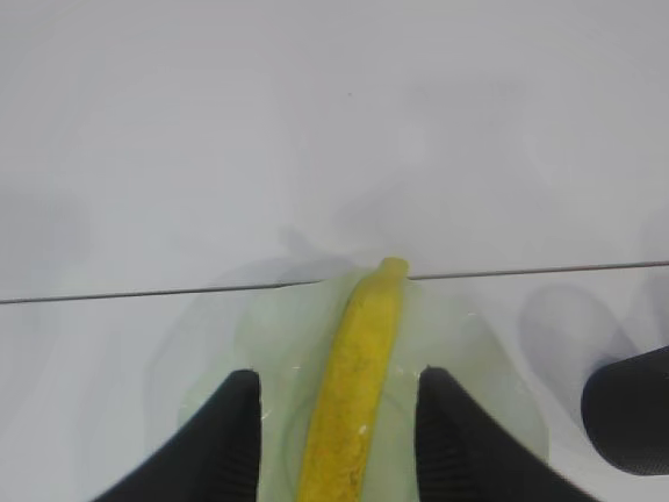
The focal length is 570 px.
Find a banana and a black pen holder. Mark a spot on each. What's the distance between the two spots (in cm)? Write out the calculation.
Banana: at (352, 430), depth ≈ 34.5 cm
Black pen holder: at (648, 407), depth ≈ 34.6 cm
Offset across the image ≈ 17.8 cm
Depth offset = 34.6 - 34.5 = 0.1 cm
Distance = √(offset across the image² + depth offset²) = √(17.8² + 0.1²) = 17.8 cm
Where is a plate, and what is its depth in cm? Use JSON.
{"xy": [468, 372], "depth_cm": 38.2}
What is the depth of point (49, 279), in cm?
38.0
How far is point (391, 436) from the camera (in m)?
0.38
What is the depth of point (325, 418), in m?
0.35
